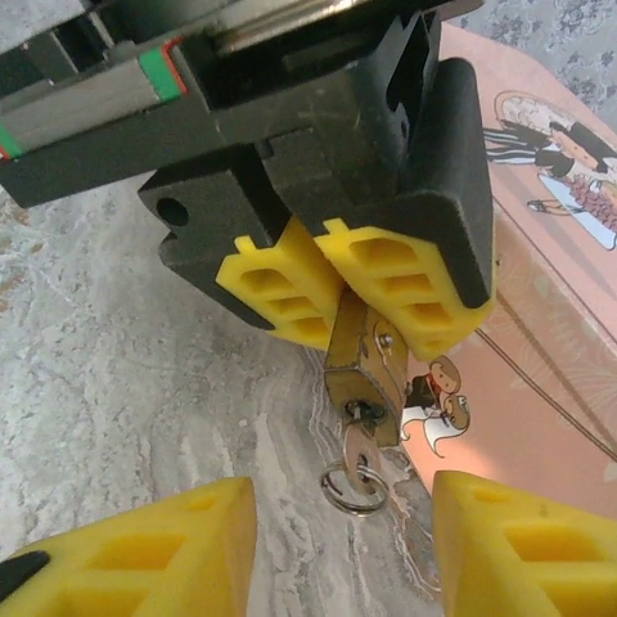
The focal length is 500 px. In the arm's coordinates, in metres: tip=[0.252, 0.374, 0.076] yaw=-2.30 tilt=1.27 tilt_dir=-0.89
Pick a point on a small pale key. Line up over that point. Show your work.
Small pale key: at (359, 453)
Spot straight below the gripper: (248, 587)
Gap right in the picture ≈ 0.003 m
Gap up in the picture ≈ 0.010 m
Picture right, in the arm's axes = (cos(yaw), sin(yaw)) = (cos(-2.30), sin(-2.30)) = (-0.666, -0.746)
Picture up, in the arm's axes = (-sin(yaw), cos(yaw)) = (0.746, -0.666)
Move = gap right × picture right + gap up × picture up = 0.003 × (-0.666, -0.746) + 0.010 × (0.746, -0.666) = (0.005, -0.009) m
Target = tip + move = (0.252, 0.374) + (0.005, -0.009) = (0.257, 0.365) m
Length of the move = √(0.005² + (-0.009)²) = 0.010 m
Lined up to begin with (within 0.02 m)? 0.010 < 0.02, so yes
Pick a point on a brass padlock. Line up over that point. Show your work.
Brass padlock: at (365, 365)
Spot straight below the gripper: (248, 587)
Gap right in the picture ≈ -0.002 m
Gap up in the picture ≈ 0.020 m
Picture right, in the arm's axes = (cos(yaw), sin(yaw)) = (cos(-2.30), sin(-2.30)) = (-0.666, -0.746)
Picture up, in the arm's axes = (-sin(yaw), cos(yaw)) = (0.746, -0.666)
Move = gap right × picture right + gap up × picture up = -0.002 × (-0.666, -0.746) + 0.020 × (0.746, -0.666) = (0.016, -0.012) m
Target = tip + move = (0.252, 0.374) + (0.016, -0.012) = (0.268, 0.362) m
Length of the move = √(0.016² + (-0.012)²) = 0.02000 m
Lined up to begin with (within 0.02 m)? 0.02000 ≥ 0.02, so no
